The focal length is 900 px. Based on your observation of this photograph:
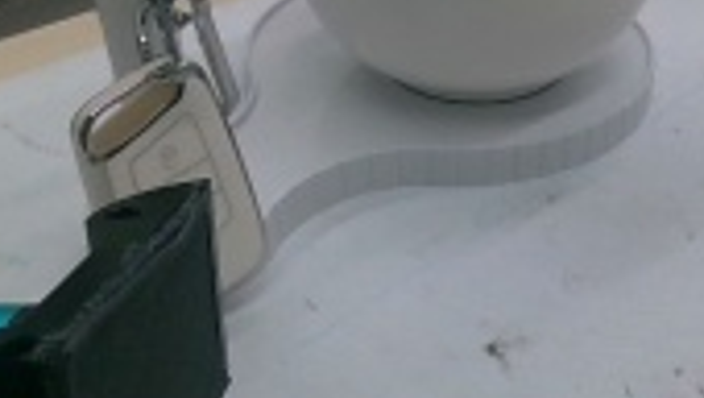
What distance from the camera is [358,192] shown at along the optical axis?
0.32 meters

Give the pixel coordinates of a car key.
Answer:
(180, 159)

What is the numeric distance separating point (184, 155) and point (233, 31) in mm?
174

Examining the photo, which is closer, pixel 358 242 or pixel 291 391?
pixel 291 391

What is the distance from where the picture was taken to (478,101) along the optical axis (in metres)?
0.33

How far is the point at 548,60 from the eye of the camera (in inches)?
12.08

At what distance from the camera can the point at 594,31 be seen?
0.30m

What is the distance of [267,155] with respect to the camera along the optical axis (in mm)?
320

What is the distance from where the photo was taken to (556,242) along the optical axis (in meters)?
0.29

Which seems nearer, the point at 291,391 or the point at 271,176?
the point at 291,391

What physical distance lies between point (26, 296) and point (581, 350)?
168 millimetres

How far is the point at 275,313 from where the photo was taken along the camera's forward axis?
27.3 cm

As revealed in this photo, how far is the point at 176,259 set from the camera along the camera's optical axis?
9.1cm

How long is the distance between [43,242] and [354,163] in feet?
0.34

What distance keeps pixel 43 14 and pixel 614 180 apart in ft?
5.98

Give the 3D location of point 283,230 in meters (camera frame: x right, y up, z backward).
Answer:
(-0.021, -0.010, -0.300)

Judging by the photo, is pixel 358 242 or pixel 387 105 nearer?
pixel 358 242

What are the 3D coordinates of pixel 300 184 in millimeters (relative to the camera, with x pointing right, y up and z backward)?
(-16, 5, -305)
